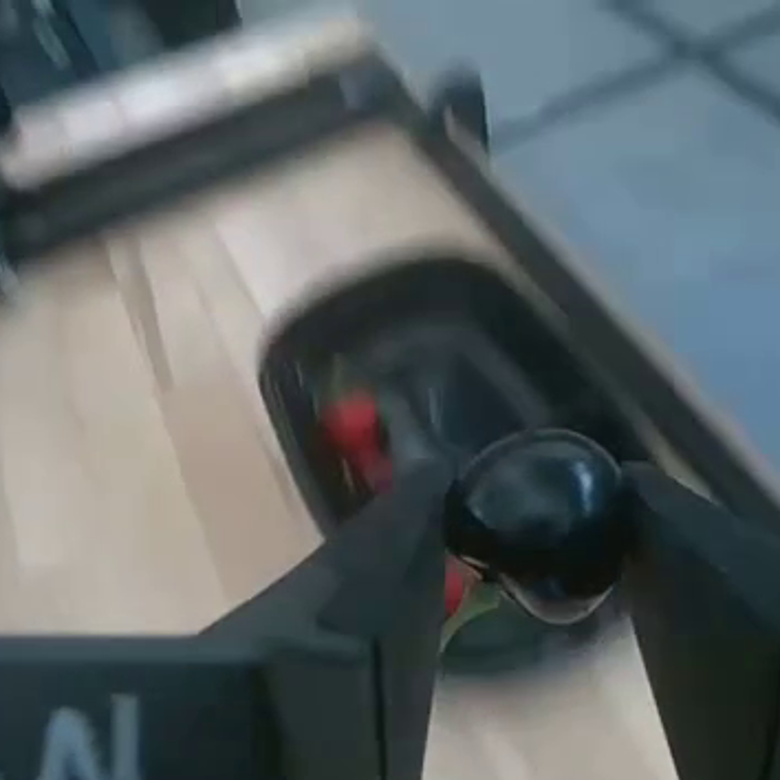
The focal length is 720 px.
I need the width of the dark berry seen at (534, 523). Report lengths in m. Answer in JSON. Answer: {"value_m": 0.024}
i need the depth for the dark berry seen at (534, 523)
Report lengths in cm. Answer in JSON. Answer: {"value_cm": 8.8}
